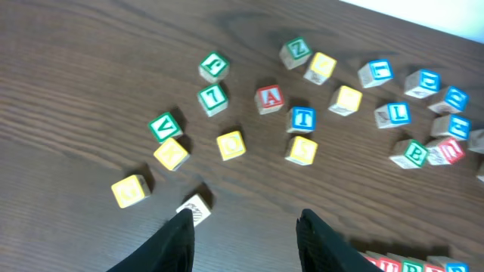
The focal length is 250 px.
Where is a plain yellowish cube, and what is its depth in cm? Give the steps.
Position in the image: (172, 155)
Endpoints: (161, 145), (181, 164)
Size in the image = √((181 - 161)² + (164 - 145)²) = 28 px
Physical size ≈ 3.4 cm
Distance from the camera = focal length · physical size / size in the image = 250 · 3.4 / 28 = 30.4 cm
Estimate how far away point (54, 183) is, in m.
0.310
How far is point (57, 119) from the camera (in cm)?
32.5
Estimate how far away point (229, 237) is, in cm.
32.1
